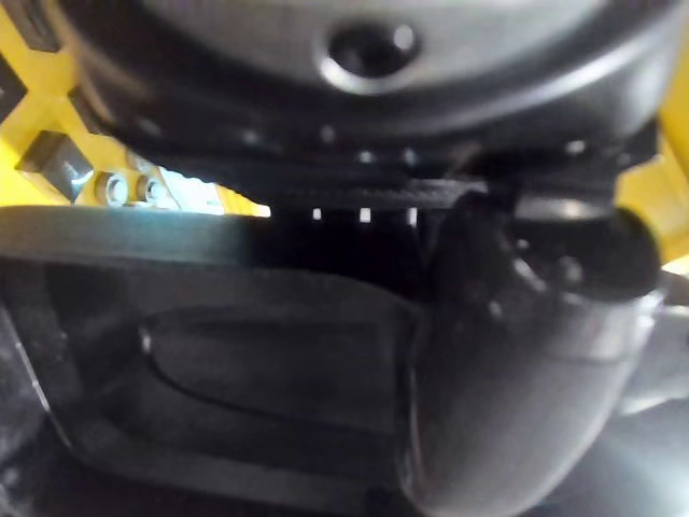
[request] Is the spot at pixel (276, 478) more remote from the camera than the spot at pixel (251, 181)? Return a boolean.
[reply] True
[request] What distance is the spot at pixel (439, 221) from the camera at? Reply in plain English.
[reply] It's 0.077 m away.
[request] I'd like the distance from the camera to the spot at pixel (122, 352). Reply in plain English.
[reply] I'd say 0.135 m.
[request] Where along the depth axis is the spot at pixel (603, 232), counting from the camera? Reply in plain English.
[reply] Depth: 0.047 m.
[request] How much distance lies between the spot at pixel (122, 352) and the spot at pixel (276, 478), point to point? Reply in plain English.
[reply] About 0.084 m apart.
